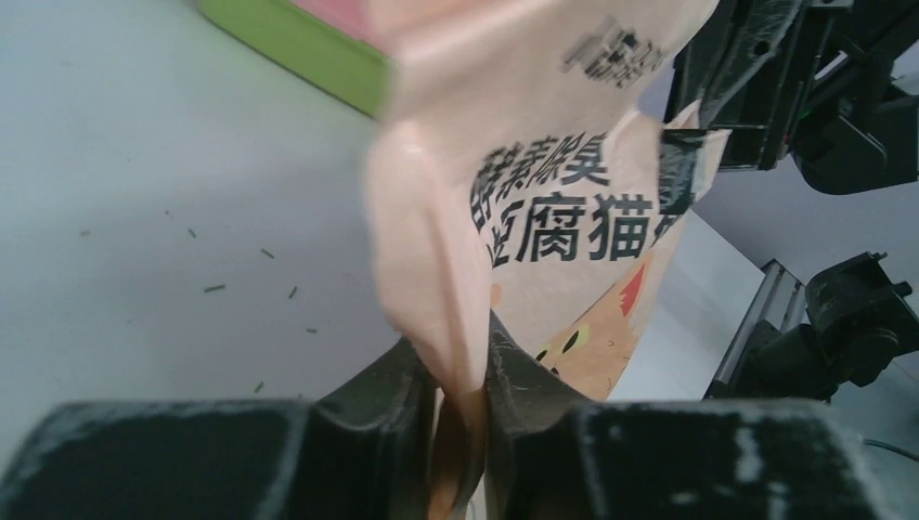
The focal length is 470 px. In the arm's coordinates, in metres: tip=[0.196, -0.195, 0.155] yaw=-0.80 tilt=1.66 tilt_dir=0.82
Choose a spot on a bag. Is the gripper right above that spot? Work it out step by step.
Bag: pixel (470, 200)
Spot straight below the gripper: (338, 481)
Offset right in the image ≈ -0.020 m, after correcting for the viewing angle (in raw pixels, the point is right of the landing spot)
Offset up in the image ≈ -0.012 m, after correcting for the viewing angle (in raw pixels, the point is above the landing spot)
Image right, in the arm's axes = (cos(yaw), sin(yaw)) = (cos(-0.80), sin(-0.80)) = (0.697, -0.717)
Image up, in the arm's axes = (-sin(yaw), cos(yaw)) = (0.717, 0.697)
Move = offset right × image right + offset up × image up = -0.020 × (0.697, -0.717) + (-0.012) × (0.717, 0.697) = (-0.023, 0.006) m
Target = tip + move = (0.196, -0.195) + (-0.023, 0.006) = (0.173, -0.189) m
Distance to move = √((-0.023)² + 0.006²) = 0.024 m
Lined up (within 0.02 m)? 0.024 ≥ 0.02, so no
